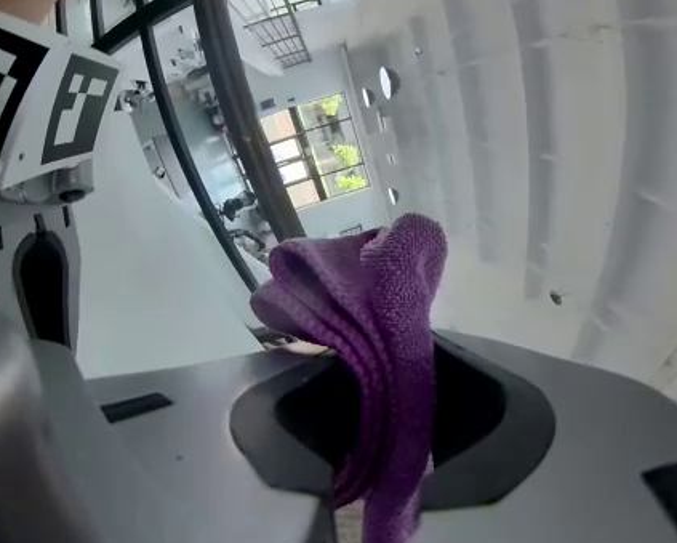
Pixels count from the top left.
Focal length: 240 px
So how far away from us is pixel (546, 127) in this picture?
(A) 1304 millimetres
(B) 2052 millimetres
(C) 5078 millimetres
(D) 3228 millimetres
(B) 2052 millimetres
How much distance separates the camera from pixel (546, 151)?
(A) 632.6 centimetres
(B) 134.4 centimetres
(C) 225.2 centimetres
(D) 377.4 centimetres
(C) 225.2 centimetres
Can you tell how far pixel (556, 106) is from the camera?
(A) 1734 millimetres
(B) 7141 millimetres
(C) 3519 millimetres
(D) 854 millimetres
(A) 1734 millimetres
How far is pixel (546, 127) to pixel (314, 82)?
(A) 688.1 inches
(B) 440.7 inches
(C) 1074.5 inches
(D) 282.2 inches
(D) 282.2 inches
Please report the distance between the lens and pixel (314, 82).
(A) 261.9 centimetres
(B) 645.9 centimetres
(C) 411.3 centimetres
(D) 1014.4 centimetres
(B) 645.9 centimetres
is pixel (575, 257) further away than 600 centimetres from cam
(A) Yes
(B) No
(B) No
